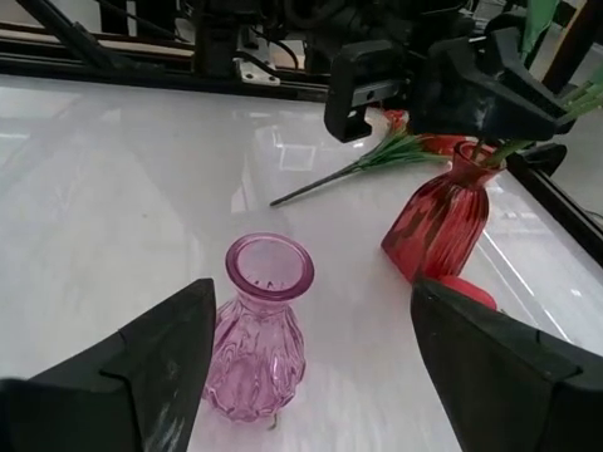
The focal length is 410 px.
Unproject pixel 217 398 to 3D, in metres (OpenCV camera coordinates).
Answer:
(-0.042, 0.086, 0.199)

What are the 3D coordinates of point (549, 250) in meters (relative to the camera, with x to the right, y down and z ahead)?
(0.247, 0.025, 0.418)

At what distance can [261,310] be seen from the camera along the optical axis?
171 millimetres

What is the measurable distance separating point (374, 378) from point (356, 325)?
0.041 m

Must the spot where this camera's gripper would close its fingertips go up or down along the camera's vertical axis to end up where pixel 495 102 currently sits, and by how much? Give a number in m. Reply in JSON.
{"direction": "up", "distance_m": 0.089}

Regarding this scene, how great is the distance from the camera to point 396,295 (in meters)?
0.328

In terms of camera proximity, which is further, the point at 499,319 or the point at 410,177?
the point at 410,177

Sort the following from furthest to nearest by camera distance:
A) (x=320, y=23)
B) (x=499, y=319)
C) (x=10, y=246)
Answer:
(x=320, y=23)
(x=10, y=246)
(x=499, y=319)

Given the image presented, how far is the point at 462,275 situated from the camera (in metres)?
0.363

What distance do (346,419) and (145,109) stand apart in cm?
39.1

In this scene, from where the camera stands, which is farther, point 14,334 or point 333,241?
point 333,241

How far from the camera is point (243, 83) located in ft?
1.733

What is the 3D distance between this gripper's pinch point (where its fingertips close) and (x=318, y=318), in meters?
0.191

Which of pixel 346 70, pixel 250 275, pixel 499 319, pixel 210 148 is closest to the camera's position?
pixel 499 319

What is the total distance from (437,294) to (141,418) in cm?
6.7

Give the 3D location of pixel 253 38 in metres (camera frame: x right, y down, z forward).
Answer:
(-0.065, -0.250, 0.537)

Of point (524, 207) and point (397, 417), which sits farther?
point (524, 207)

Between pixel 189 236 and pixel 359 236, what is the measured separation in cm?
15.2

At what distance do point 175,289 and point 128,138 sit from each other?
0.675 ft

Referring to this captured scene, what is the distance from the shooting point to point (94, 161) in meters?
0.371

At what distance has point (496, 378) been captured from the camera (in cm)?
7.3

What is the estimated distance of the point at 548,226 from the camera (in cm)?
45.2

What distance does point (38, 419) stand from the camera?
37 millimetres

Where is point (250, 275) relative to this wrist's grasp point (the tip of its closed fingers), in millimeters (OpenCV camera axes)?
(-25, 1, 56)

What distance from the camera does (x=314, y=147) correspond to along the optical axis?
0.472 m

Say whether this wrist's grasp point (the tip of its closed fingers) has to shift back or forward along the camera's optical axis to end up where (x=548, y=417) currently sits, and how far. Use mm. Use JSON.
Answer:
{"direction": "back", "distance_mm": 48}

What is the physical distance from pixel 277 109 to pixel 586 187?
2.581 metres
